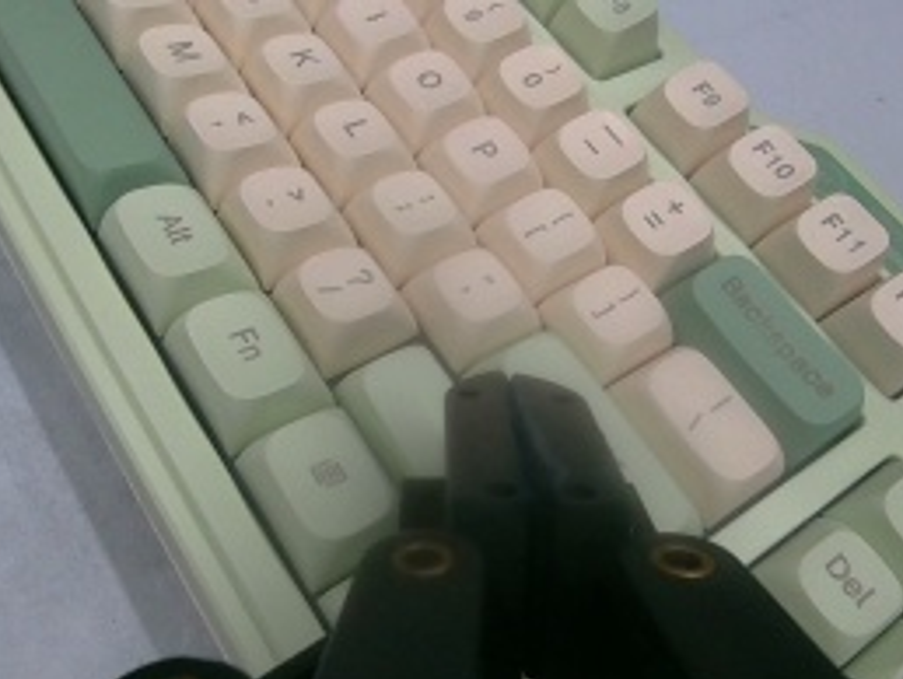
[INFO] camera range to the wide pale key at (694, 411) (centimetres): 11.9
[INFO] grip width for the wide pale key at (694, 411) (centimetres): 1.6
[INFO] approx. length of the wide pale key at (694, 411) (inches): 1.0
